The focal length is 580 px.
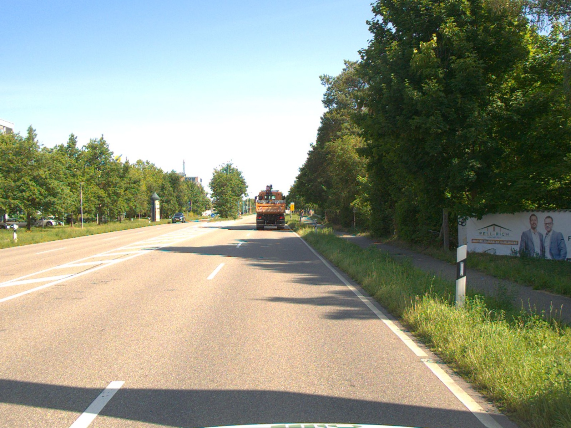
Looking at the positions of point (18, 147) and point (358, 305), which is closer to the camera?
point (358, 305)

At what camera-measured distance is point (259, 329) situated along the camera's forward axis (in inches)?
292

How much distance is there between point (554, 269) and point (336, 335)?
816 centimetres

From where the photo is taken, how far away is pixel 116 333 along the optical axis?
7.18 metres

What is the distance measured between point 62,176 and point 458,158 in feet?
157

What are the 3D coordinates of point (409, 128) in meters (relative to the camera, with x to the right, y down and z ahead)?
(4.04, -2.66, 18.73)

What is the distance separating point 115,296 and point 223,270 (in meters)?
4.71

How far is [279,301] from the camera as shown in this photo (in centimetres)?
976

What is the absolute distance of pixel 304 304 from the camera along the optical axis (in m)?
9.46

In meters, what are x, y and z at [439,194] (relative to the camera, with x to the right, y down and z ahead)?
(5.90, -0.70, 22.00)

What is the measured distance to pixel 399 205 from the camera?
1027 inches

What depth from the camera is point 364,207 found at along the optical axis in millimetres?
38547

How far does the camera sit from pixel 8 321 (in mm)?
7997

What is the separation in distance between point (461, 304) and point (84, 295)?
676cm

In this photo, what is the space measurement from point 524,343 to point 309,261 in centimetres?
1189

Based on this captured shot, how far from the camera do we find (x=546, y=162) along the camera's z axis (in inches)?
724

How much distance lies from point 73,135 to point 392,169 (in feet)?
193

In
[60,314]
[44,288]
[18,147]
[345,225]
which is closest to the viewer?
[60,314]

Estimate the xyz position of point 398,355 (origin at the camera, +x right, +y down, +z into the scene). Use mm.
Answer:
(1213, 1446, 6190)

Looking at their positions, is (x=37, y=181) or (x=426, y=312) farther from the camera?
(x=37, y=181)

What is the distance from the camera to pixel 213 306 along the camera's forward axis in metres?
9.28

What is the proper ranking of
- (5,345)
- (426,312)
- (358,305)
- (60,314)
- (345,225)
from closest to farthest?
(5,345), (426,312), (60,314), (358,305), (345,225)

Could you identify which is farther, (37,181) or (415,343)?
(37,181)
